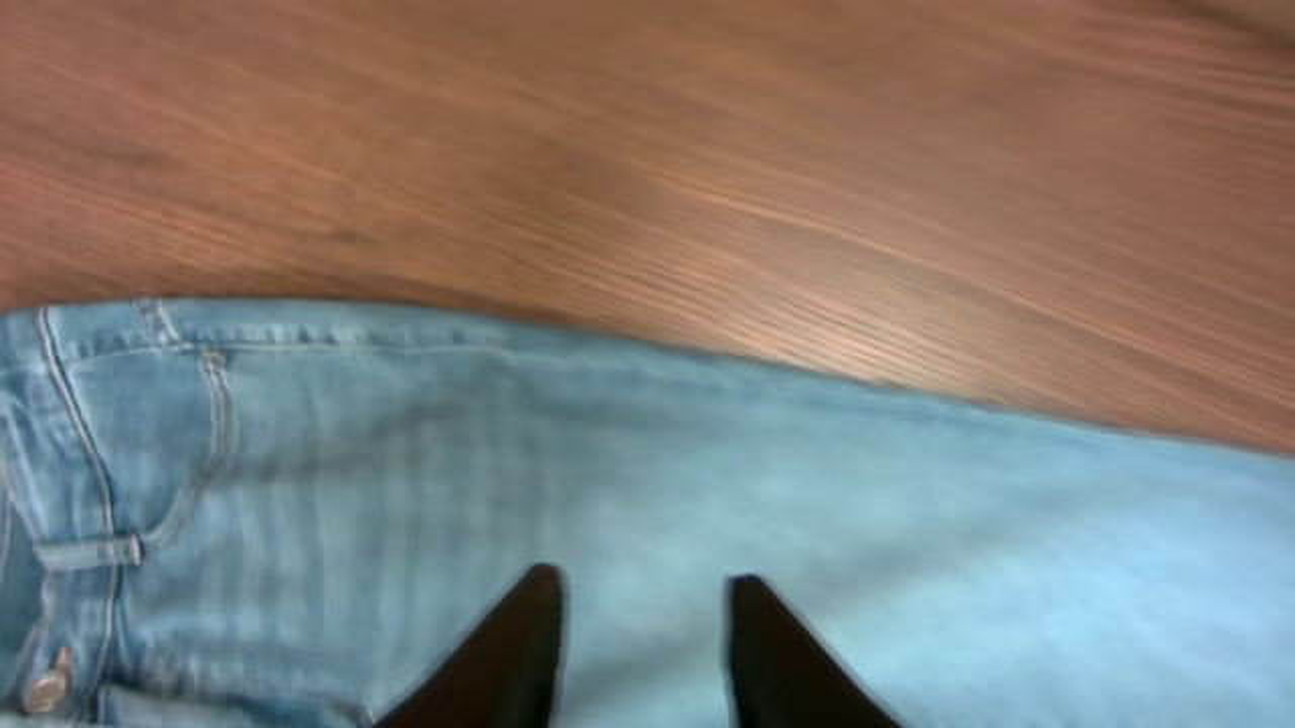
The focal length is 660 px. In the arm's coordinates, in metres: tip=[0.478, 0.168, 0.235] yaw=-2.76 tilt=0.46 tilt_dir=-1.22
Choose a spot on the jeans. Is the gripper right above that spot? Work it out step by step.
Jeans: pixel (298, 468)
Where the gripper would land: (641, 435)
Offset right in the picture ~ -0.173 m
Offset up in the picture ~ -0.019 m
Picture right, in the arm's axes = (cos(yaw), sin(yaw)) = (cos(-2.76), sin(-2.76)) = (-0.928, -0.372)
Picture up, in the arm's axes = (-sin(yaw), cos(yaw)) = (0.372, -0.928)
Move = offset right * picture right + offset up * picture up = -0.173 * (-0.928, -0.372) + (-0.019) * (0.372, -0.928) = (0.153, 0.082) m
Target = tip + move = (0.478, 0.168) + (0.153, 0.082) = (0.631, 0.250) m
Length of the move = sqrt(0.153**2 + 0.082**2) = 0.174 m
Lined up (within 0.02 m)? 0.174 >= 0.02, so no
